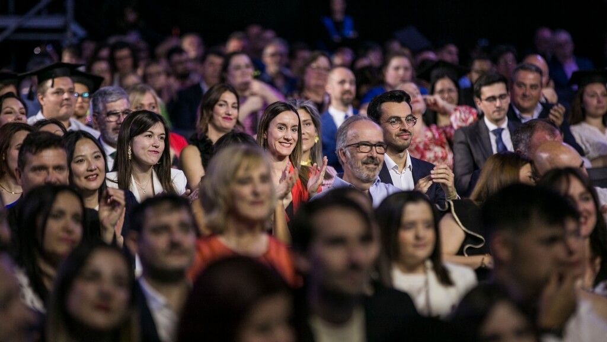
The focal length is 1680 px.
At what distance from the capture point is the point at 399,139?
1163 centimetres

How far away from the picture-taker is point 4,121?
12336 millimetres

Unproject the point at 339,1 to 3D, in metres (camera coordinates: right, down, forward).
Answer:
(0.50, -2.38, 23.66)

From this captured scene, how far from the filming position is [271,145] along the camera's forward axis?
11.5m

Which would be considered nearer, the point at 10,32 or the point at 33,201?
the point at 33,201

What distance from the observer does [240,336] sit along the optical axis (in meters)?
5.25

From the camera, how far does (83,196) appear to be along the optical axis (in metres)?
10.2

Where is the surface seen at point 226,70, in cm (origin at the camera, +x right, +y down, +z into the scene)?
(-73, -95, 1606)

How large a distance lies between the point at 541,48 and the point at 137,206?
1566 cm

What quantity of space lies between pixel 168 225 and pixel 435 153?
23.5 ft

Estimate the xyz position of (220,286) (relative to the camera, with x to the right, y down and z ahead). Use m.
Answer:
(-0.26, 0.36, 5.24)

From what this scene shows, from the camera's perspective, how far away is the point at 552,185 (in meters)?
8.14

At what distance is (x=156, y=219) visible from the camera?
6.89m

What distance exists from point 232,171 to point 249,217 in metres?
0.21

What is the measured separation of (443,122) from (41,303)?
808cm

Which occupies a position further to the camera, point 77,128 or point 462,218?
point 77,128

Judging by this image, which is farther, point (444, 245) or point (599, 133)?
point (599, 133)

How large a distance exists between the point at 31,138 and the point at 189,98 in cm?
793

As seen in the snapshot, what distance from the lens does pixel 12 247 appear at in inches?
292

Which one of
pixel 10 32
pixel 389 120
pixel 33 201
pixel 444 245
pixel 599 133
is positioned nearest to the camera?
pixel 33 201

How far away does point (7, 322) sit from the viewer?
595 cm

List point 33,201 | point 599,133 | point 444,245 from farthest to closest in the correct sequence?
point 599,133 > point 444,245 > point 33,201

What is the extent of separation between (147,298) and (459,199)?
131 inches
